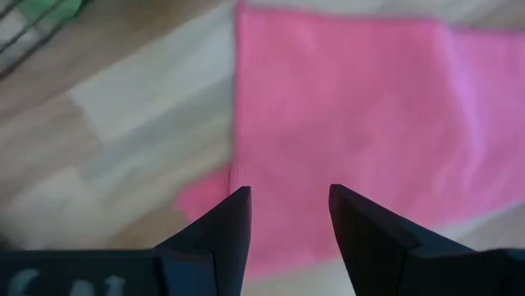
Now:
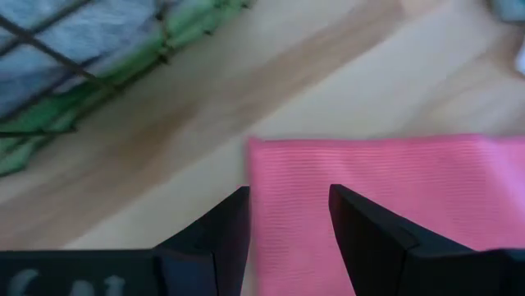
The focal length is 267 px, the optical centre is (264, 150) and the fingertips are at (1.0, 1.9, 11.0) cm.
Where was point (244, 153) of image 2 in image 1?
[234, 19]
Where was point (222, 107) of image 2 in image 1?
out of view
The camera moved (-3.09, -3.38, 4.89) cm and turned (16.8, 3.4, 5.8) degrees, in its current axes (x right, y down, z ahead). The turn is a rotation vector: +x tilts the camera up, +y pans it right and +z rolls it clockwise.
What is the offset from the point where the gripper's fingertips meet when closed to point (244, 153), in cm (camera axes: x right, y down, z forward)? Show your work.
Same point in image 1: (234, 19)
Lens distortion: small
Without the rotation = (234, 19) rotated by (-16.8, -3.4, -5.8) degrees = (213, 109)
Shift in y = 109 - 153 = -44 px
Pixels from centre = 109 - 150 = -41 px
Depth = (focal length · move down - pixels from centre · move ahead) / shift = (267 · (-3.38) - (-41) · 4.89) / (-44) = (-902.46 - (-200.49)) / (-44) = -701.97 / (-44) = 16.0 cm
Right of the camera = (x - centre x) · depth / focal length = (244 - 264) · 16.0 / 267 = -1.2 cm
Down from the camera = (y - centre y) · depth / focal length = (153 - 150) · 16.0 / 267 = 0.2 cm
Offset = (right, down, depth) - fingertips = (-1.2, 0.2, 16.0) - (1.0, 1.9, 11.0) = (-2.2, -1.7, 5.0) cm
If I closed now, would that point be between the fingertips? no
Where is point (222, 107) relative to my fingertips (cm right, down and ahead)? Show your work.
Same point in image 1: out of view, so can't triangulate
Depth by eye ≈ 15.1 cm
Right of the camera = (x - centre x) · depth / focal length = (222 - 264) · 15.1 / 267 = -2.4 cm
Down from the camera = (y - centre y) · depth / focal length = (107 - 150) · 15.1 / 267 = -2.4 cm
Offset = (right, down, depth) - fingertips = (-2.4, -2.4, 15.1) - (1.0, 1.9, 11.0) = (-3.4, -4.3, 4.1) cm
If I closed now, would that point be between the fingertips? no
